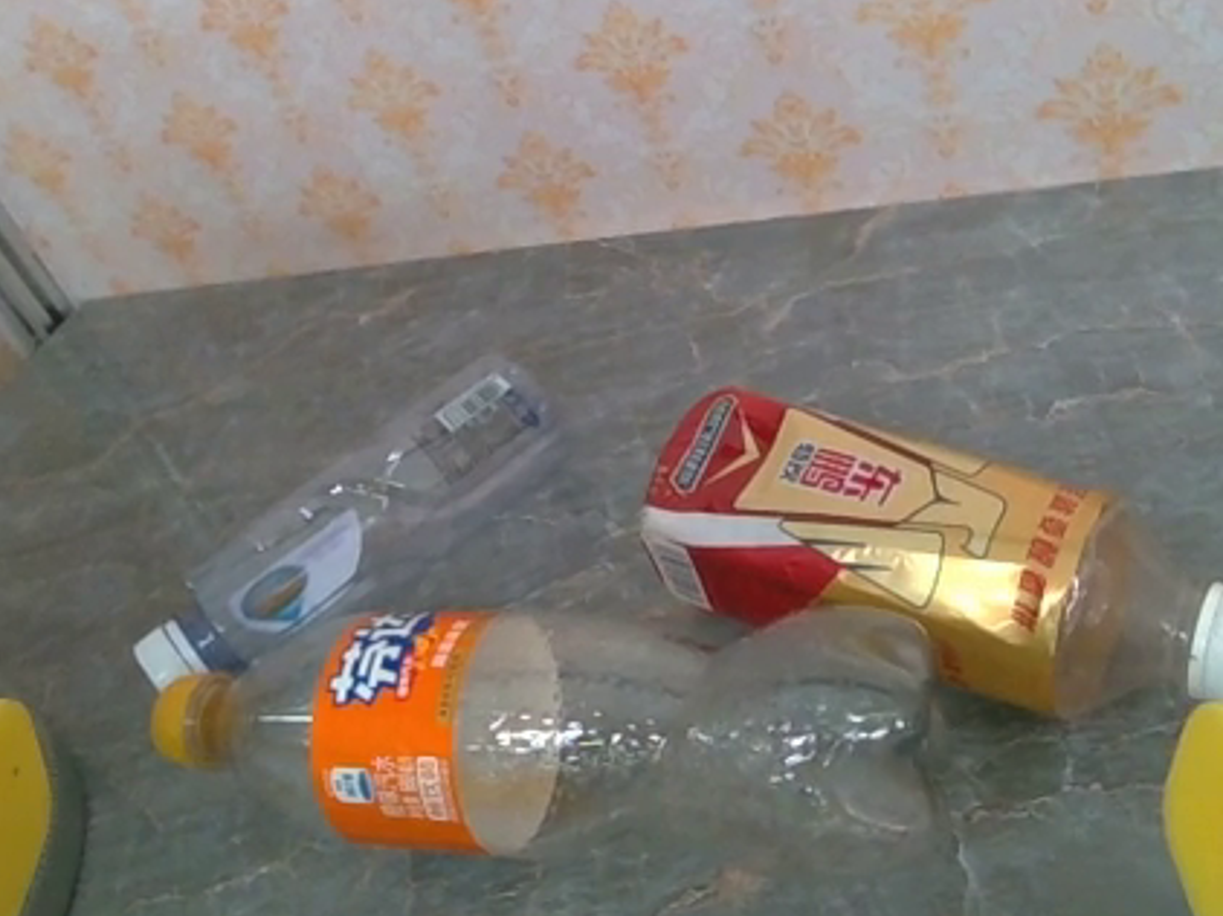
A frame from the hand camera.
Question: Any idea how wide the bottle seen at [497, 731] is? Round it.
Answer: The real width of the bottle seen at [497, 731] is roughly 3in.

